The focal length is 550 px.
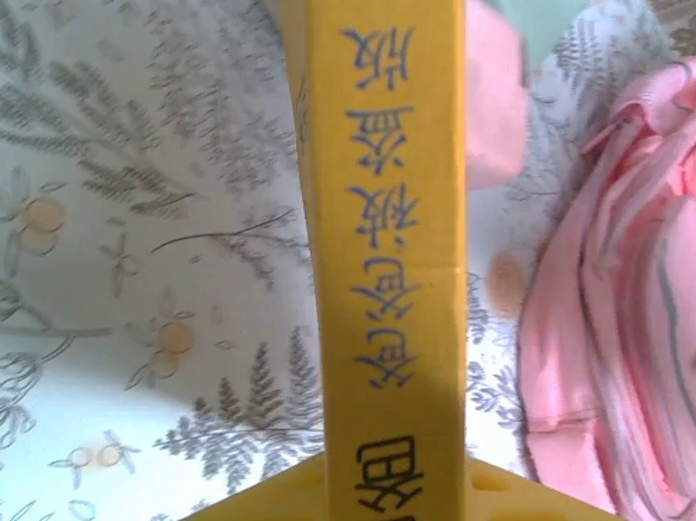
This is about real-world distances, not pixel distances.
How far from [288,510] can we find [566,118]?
40.5cm

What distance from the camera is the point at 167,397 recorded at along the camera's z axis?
0.642ft

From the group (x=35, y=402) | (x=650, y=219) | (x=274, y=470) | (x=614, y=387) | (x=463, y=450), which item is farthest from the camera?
(x=650, y=219)

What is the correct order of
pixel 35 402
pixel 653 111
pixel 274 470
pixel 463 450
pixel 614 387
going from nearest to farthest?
pixel 463 450, pixel 35 402, pixel 274 470, pixel 614 387, pixel 653 111

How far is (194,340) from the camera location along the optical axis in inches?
8.04

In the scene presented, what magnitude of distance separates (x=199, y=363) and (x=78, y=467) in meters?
0.05

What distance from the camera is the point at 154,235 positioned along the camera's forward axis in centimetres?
19.8

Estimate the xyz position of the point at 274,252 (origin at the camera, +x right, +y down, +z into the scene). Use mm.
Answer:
(-30, -3, 229)

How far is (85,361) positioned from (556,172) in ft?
1.09

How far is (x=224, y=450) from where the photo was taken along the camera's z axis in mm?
208

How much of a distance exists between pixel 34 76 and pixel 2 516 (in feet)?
0.43

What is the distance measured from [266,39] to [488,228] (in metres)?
0.17

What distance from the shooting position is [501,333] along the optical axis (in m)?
0.33

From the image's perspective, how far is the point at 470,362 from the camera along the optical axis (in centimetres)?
30.8

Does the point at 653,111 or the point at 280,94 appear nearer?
the point at 280,94

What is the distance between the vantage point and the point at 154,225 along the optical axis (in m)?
0.20

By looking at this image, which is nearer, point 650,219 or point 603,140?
point 650,219

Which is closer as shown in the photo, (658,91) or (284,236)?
(284,236)

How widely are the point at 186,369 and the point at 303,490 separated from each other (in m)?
0.14

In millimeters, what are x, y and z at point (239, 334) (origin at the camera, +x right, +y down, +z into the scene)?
(-42, 29, 216)

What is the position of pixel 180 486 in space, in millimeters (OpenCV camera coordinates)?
(-60, 81, 196)

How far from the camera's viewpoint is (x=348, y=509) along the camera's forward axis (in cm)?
5.2

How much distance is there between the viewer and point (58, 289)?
177mm
